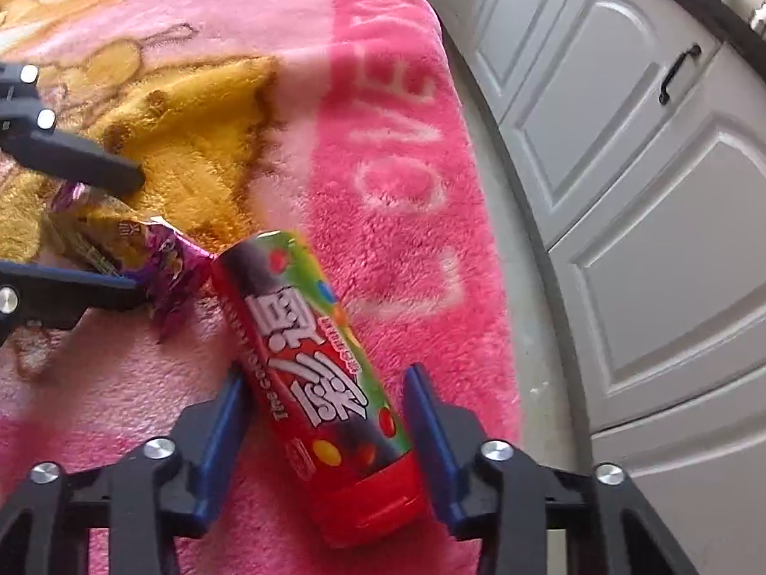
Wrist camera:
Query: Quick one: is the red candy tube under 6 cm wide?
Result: yes
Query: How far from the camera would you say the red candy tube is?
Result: About 9.1 cm.
